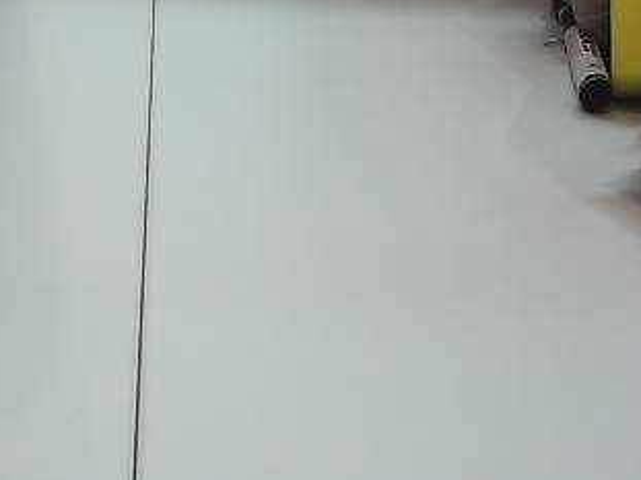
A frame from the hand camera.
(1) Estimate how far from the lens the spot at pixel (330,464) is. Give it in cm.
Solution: roughly 26.9cm
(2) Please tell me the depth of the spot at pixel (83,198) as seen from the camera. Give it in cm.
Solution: roughly 37.3cm
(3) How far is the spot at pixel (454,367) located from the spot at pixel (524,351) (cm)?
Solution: roughly 2.8cm
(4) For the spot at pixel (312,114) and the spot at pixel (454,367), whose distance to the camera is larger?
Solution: the spot at pixel (312,114)
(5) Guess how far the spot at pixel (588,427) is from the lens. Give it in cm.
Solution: roughly 29.7cm
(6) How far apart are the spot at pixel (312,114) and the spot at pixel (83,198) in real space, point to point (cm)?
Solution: roughly 13.2cm
